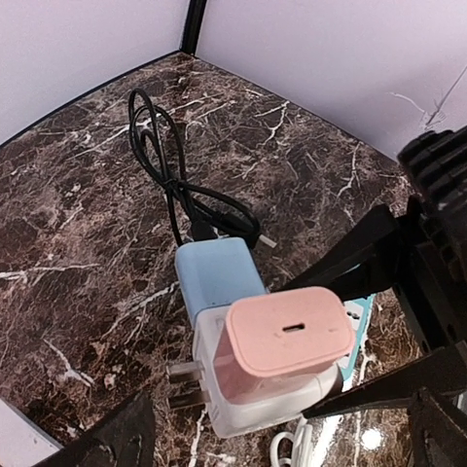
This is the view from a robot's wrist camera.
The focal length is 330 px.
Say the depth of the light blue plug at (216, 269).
0.171 m.

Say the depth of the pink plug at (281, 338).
0.101 m.

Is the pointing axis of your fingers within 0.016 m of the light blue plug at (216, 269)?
No.

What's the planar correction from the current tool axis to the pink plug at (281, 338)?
Left by 0.002 m / up by 0.017 m.

